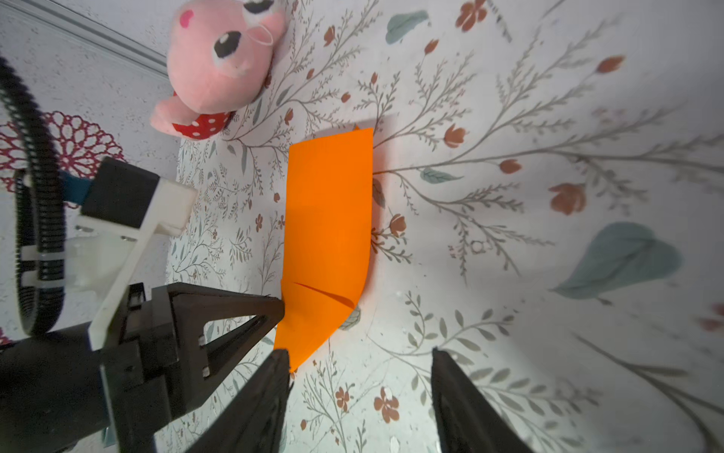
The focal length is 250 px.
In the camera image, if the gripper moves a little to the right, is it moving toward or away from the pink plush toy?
away from
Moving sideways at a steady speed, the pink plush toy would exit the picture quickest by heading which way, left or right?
left
